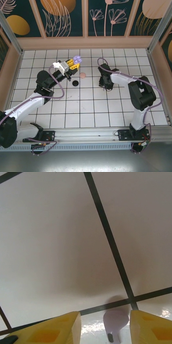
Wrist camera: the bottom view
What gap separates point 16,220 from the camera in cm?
10.9

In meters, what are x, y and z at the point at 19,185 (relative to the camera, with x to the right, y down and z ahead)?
(-0.041, -0.045, 0.103)

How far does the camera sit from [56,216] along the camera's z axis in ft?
0.333

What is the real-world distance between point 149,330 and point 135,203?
0.217ft

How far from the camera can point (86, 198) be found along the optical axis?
9.4 centimetres

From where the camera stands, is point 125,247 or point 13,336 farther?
point 125,247

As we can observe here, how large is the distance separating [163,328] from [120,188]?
0.247 ft

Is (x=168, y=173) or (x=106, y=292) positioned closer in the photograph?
(x=168, y=173)

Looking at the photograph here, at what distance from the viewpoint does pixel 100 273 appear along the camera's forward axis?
0.102 m

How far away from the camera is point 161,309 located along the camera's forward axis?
9.7 centimetres

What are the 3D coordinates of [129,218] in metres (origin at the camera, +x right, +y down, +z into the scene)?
(0.025, -0.023, 0.091)

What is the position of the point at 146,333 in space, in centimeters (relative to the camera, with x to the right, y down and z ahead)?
(2.4, 3.1, 6.1)

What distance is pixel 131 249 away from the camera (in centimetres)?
9.4

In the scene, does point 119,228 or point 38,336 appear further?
point 119,228

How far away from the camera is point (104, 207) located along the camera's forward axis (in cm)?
9.3

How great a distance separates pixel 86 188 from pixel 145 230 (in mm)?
42

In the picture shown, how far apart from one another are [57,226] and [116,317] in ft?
0.227

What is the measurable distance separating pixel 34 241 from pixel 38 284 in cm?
3.1

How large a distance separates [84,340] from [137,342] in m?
0.057

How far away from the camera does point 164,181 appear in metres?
0.082

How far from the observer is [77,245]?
0.102m
